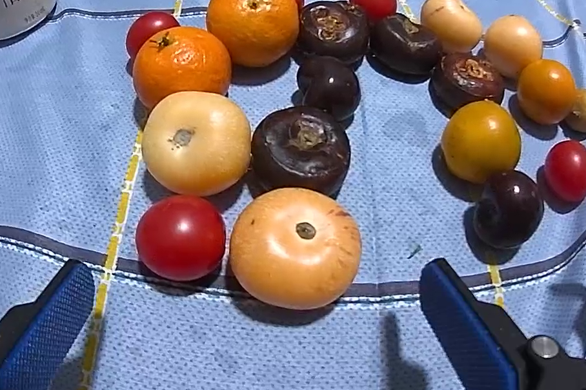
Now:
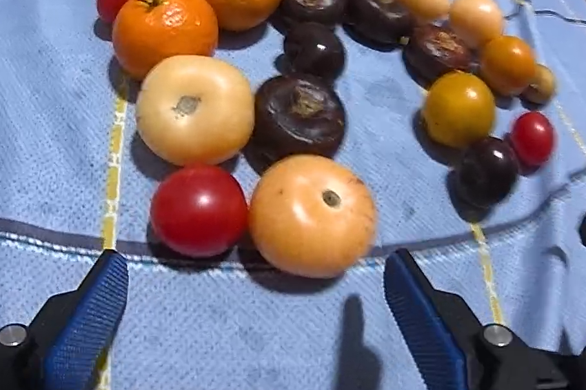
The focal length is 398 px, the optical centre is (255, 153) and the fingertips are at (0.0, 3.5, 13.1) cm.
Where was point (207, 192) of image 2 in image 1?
[187, 219]
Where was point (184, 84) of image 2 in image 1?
[182, 117]
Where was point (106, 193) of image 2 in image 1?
[116, 215]
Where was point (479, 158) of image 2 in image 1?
[496, 193]
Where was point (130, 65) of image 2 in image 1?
[145, 100]
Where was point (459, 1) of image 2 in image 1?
[495, 26]
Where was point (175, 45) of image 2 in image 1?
[182, 82]
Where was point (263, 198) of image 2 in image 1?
[239, 227]
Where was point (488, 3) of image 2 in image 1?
[525, 26]
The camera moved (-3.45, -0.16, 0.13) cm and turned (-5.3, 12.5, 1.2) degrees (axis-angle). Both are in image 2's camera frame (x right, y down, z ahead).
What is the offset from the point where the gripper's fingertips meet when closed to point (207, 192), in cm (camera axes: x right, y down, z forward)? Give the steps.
In image 1: (187, 219)
Lens distortion: small
With the camera's turn undone = (187, 219) rotated by (5.3, -12.5, -1.2) degrees = (95, 187)
Shift in x = 95 − 207 = -112 px
Pixels from centre = 95 − 255 = -160 px
Depth = (focal length × move right − pixels from centre × move ahead) / shift = (398 × (-3.45) − (-160) × 0.13) / (-112) = (-1373.1 − (-20.8)) / (-112) = -1352.3 / (-112) = 12.1 cm
Right of the camera = (x − centre x) × depth / focal length = (207 − 255) × 12.1 / 398 = -1.5 cm
Down from the camera = (y − centre y) × depth / focal length = (192 − 153) × 12.1 / 398 = 1.2 cm
Offset = (right, down, depth) − fingertips = (-1.5, 1.2, 12.1) − (0.0, 3.5, 13.1) = (-1.5, -2.3, -1.0) cm
Would closing now pinch that exact spot? no
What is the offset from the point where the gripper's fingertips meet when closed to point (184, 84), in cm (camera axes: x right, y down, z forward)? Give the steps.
In image 1: (182, 117)
Lens distortion: small
With the camera's turn undone = (182, 117) rotated by (5.3, -12.5, -1.2) degrees = (84, 78)
Shift in x = 84 − 184 = -100 px
Pixels from centre = 84 − 255 = -171 px
Depth = (focal length × move right − pixels from centre × move ahead) / shift = (398 × (-3.45) − (-171) × 0.13) / (-100) = (-1373.1 − (-22.23)) / (-100) = -1350.87 / (-100) = 13.5 cm
Right of the camera = (x − centre x) × depth / focal length = (184 − 255) × 13.5 / 398 = -2.4 cm
Down from the camera = (y − centre y) × depth / focal length = (84 − 153) × 13.5 / 398 = -2.3 cm
Offset = (right, down, depth) − fingertips = (-2.4, -2.3, 13.5) − (0.0, 3.5, 13.1) = (-2.4, -5.8, 0.4) cm
Would closing now pinch that exact spot? no
